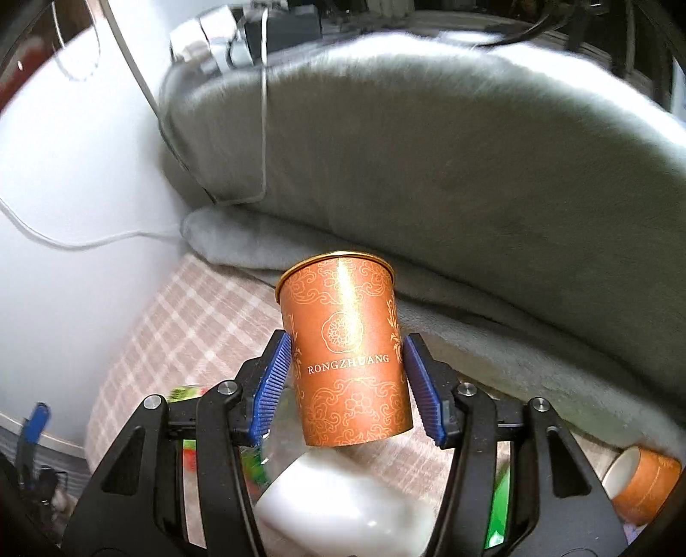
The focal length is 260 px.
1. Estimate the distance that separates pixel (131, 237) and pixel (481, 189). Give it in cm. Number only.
42.3
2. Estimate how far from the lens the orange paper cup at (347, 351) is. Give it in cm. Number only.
10.1
